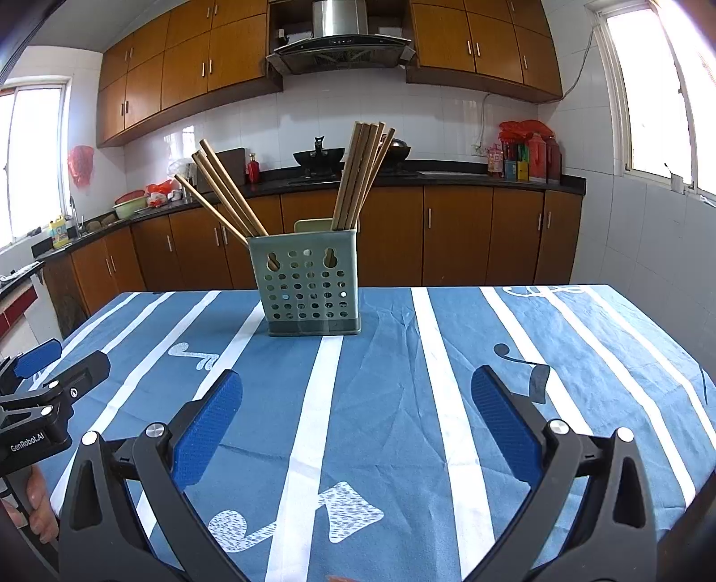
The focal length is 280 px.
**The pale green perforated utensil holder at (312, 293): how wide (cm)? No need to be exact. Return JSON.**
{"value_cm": 13}

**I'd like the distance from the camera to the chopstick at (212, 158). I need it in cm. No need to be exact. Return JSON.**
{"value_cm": 23}

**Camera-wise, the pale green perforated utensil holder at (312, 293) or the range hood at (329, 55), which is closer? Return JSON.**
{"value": "pale green perforated utensil holder"}

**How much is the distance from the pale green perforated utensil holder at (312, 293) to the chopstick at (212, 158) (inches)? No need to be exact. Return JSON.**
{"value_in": 8}

